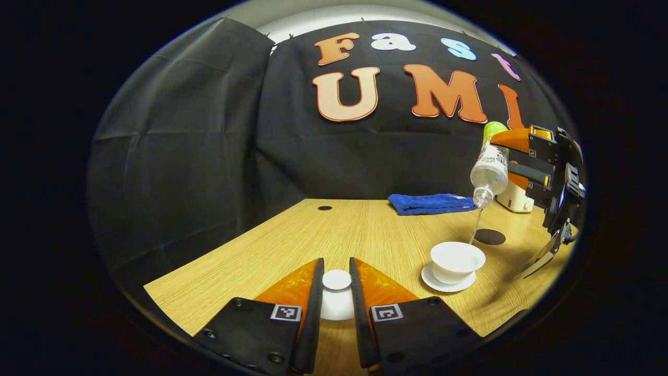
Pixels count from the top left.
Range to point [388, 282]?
I'd estimate 9.8 cm.
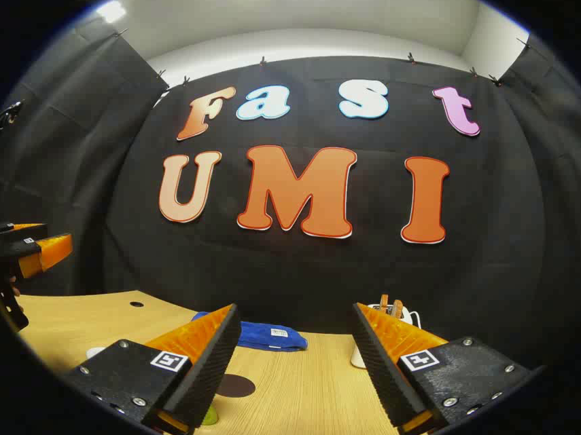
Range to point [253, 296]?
I'd estimate 58.6 cm.
